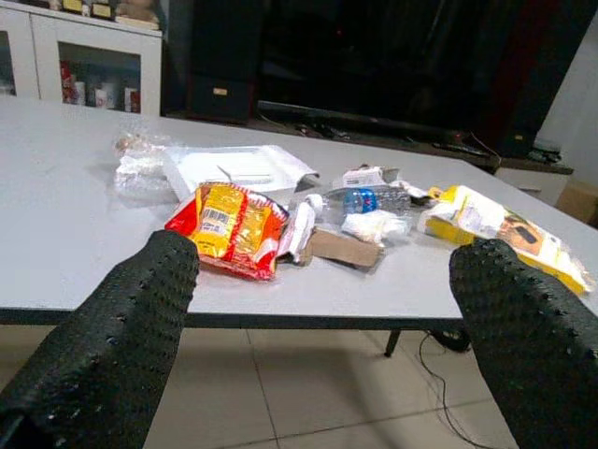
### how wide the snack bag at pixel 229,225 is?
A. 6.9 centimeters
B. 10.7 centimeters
B.

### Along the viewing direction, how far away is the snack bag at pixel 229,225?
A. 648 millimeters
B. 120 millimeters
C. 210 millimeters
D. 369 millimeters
D.

